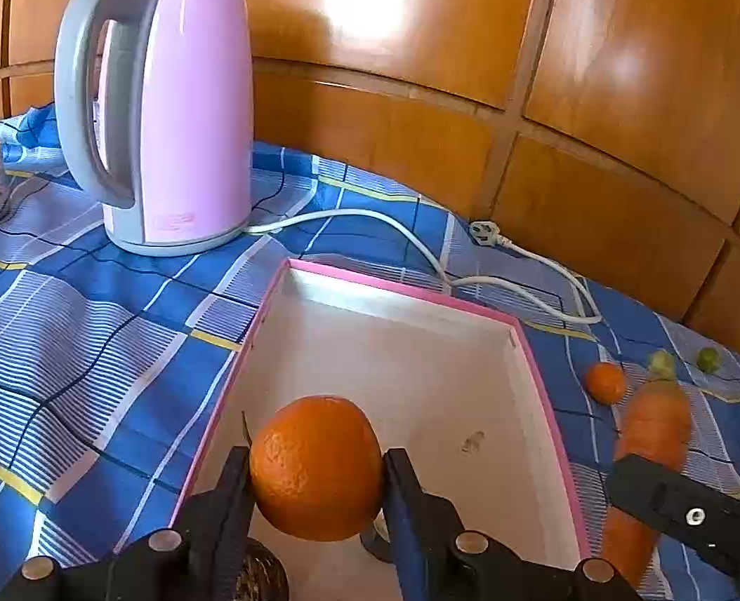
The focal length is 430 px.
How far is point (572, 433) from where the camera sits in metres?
0.286

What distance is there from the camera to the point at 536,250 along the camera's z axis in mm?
543

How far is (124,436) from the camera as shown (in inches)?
7.44

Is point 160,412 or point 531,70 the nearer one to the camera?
point 160,412

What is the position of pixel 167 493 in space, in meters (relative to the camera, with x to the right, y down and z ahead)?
(-0.094, 0.090, 0.171)

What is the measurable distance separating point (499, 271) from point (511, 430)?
218 mm

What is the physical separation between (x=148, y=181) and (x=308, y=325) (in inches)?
6.70

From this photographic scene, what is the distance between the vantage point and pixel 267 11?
0.419 m

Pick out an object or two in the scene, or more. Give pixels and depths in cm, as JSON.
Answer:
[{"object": "pink kettle", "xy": [172, 111], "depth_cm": 27.6}, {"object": "dark round fruit", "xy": [258, 599], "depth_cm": 12.5}, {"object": "carrot", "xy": [653, 424], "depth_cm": 12.4}]

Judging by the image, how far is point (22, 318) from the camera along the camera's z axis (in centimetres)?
23.6

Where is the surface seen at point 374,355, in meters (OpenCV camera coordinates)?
(0.003, 0.037, 0.292)

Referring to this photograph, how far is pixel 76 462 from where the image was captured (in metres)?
0.165

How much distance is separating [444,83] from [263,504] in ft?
1.576

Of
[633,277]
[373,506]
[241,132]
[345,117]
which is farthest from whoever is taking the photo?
[633,277]

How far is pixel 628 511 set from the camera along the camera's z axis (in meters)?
0.110

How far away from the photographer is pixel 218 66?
283mm

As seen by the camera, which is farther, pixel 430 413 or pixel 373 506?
pixel 430 413

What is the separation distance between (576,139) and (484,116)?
0.118 m
